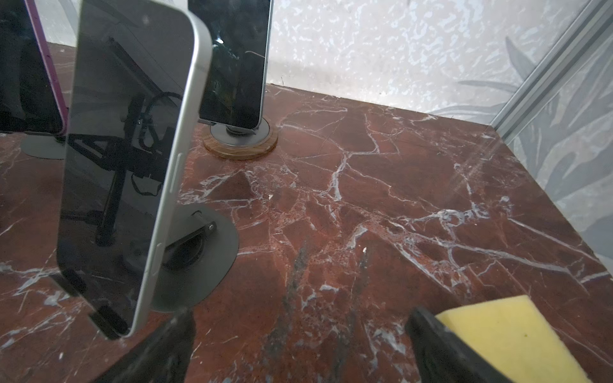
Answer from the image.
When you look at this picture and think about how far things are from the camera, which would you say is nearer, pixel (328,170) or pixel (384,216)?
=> Pixel (384,216).
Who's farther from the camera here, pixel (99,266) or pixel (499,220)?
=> Pixel (499,220).
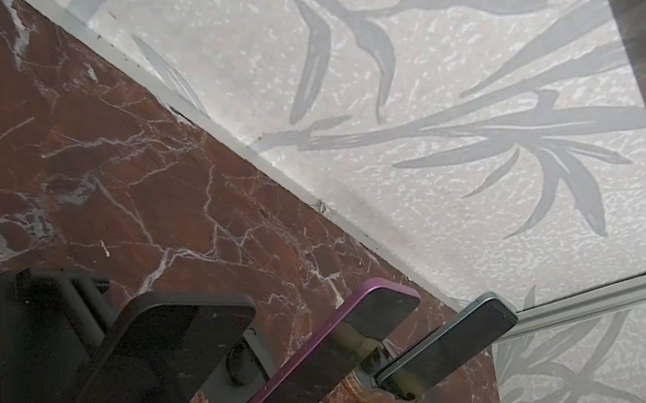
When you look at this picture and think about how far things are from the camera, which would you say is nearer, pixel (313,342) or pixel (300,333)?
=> Pixel (313,342).
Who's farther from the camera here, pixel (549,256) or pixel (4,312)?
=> Pixel (549,256).
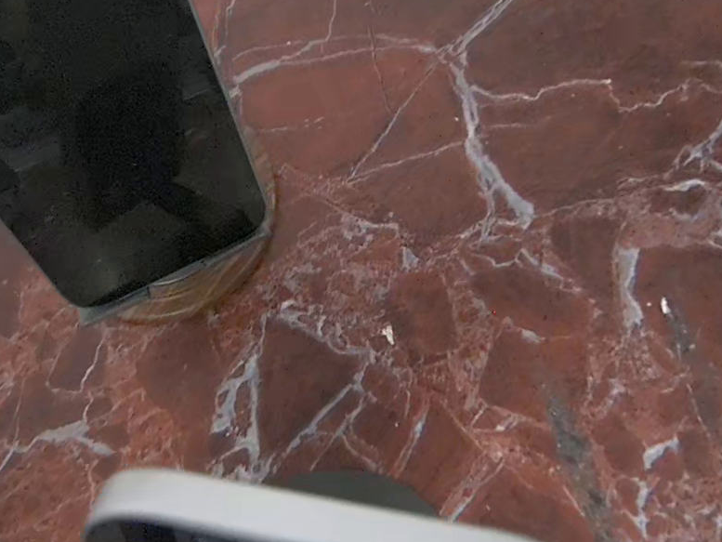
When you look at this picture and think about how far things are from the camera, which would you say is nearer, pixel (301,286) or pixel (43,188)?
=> Pixel (43,188).
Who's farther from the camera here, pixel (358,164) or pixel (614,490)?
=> Pixel (358,164).
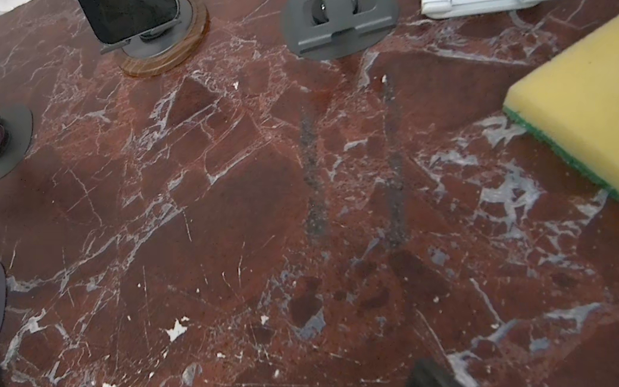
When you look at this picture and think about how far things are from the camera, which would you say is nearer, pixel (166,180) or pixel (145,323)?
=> Pixel (145,323).
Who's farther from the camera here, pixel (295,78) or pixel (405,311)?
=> Pixel (295,78).
